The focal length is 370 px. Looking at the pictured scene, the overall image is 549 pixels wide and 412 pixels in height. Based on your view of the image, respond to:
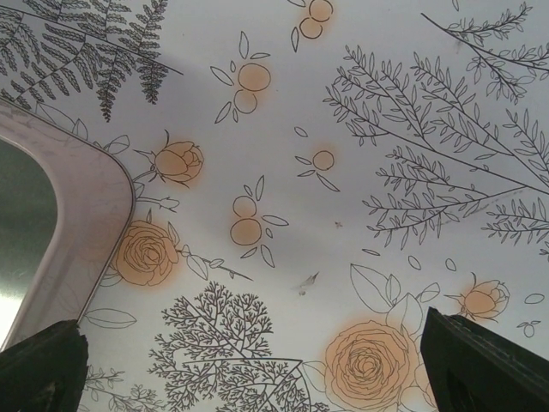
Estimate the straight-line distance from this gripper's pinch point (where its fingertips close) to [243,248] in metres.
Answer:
0.059

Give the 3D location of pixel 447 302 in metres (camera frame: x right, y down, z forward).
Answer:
(0.073, 0.041, 0.158)

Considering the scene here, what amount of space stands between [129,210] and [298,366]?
95mm

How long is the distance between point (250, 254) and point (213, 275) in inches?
0.70

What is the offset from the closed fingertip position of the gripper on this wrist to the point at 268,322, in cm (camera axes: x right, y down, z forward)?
(0.1, 1.4, 5.8)

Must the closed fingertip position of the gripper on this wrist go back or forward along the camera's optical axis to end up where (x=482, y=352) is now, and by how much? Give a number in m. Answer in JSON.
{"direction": "back", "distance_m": 0.018}

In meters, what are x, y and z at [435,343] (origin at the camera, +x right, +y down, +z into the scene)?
(0.042, 0.036, 0.099)

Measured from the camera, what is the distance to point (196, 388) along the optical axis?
0.500 ft

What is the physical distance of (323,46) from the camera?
0.147 meters

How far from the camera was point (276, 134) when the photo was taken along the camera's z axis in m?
0.148

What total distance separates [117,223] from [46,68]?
0.067m

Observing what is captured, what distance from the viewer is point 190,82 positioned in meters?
0.144

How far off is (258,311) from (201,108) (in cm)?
8.5

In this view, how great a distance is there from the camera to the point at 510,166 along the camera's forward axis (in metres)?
0.156

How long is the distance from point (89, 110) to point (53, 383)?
0.102 metres

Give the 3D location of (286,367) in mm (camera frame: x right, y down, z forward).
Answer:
(5, 68, 155)

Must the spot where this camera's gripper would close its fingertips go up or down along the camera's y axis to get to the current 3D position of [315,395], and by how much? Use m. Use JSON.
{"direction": "down", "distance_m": 0.046}

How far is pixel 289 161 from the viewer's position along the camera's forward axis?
5.87 inches

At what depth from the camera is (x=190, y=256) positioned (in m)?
0.149

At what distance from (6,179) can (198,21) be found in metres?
0.098

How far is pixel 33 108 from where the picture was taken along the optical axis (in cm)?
14.0

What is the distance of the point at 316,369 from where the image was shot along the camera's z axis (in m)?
0.156

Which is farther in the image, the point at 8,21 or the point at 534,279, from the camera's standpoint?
the point at 534,279
